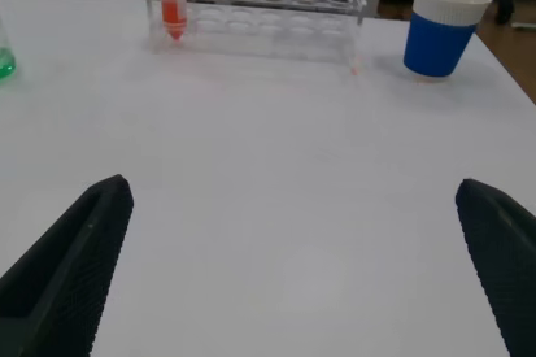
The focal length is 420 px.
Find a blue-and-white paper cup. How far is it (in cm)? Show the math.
Pixel: (452, 3)
Edges: (410, 23), (471, 34)
Size in pixels = √((471 − 410)² + (34 − 23)²) = 62 px
Actual size ≈ 6.4 cm
Depth = focal length × actual size / size in pixels = 420 × 6.4 / 62 = 43.4 cm
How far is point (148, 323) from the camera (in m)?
0.25
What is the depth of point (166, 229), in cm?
30.0
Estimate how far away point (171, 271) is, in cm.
27.3
